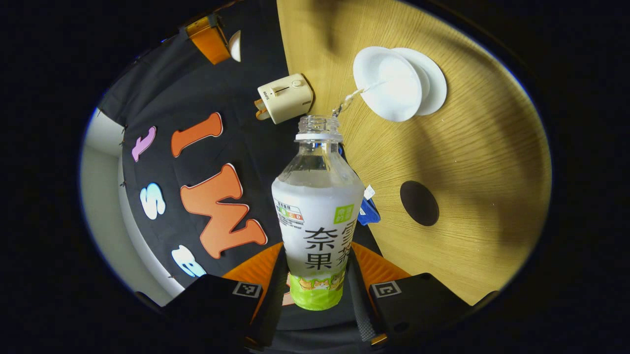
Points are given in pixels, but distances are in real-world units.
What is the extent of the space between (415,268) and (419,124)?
1.528 ft

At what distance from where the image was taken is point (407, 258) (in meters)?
0.37

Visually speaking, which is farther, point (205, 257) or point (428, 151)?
point (205, 257)

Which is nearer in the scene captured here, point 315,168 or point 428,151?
point 315,168

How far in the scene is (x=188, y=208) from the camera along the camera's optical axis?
0.49 m

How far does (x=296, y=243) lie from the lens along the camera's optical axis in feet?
0.29

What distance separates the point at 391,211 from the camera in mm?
380

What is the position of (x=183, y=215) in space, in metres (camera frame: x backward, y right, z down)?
(-0.495, -0.576, 0.180)

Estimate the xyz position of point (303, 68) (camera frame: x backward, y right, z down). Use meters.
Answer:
(-0.368, -0.034, -0.390)

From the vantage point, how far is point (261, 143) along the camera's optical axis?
58.8 cm

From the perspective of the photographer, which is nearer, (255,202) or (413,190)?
(413,190)

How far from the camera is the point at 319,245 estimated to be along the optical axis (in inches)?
3.39

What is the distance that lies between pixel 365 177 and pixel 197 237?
2.313 feet

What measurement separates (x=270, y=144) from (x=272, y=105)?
21.3 centimetres

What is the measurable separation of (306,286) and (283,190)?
3.80 inches

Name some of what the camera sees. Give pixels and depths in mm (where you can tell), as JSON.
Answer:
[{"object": "white saucer", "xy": [433, 81]}, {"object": "dark round coaster", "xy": [419, 202], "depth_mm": 252}, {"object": "white teacup", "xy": [388, 83]}, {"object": "water bottle", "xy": [317, 216]}]

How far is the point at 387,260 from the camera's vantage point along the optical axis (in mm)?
95

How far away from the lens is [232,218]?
1.690 feet
